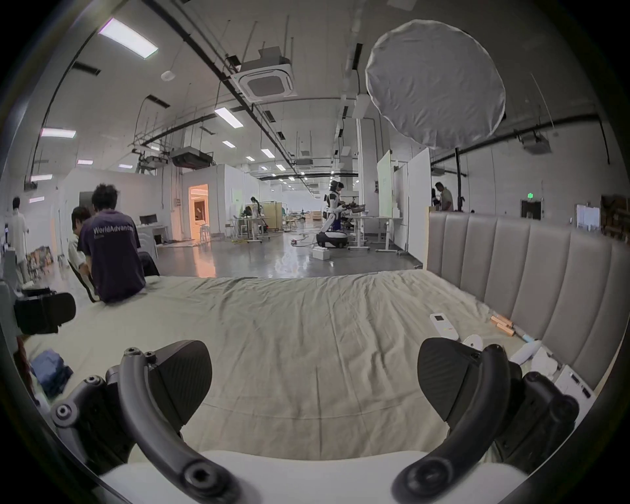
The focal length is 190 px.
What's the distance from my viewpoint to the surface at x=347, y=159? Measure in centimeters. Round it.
669 centimeters
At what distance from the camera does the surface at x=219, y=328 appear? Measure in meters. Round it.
0.51 meters
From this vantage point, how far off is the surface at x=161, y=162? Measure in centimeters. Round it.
506 centimeters
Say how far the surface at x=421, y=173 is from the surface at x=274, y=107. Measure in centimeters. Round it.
572 centimeters
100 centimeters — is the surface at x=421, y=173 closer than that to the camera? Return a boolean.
false
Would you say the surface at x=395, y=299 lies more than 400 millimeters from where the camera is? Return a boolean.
true
